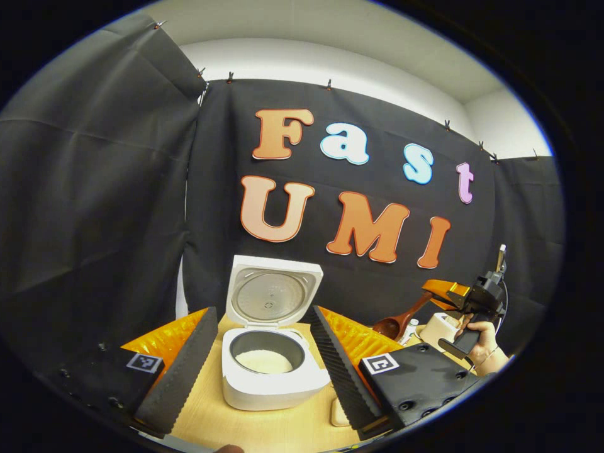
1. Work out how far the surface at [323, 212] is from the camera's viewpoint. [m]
0.885
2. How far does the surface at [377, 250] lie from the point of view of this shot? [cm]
89.4
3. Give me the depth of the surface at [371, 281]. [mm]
915
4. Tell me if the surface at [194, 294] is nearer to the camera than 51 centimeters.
no
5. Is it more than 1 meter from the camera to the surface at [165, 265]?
no
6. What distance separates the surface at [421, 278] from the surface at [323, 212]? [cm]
68.1
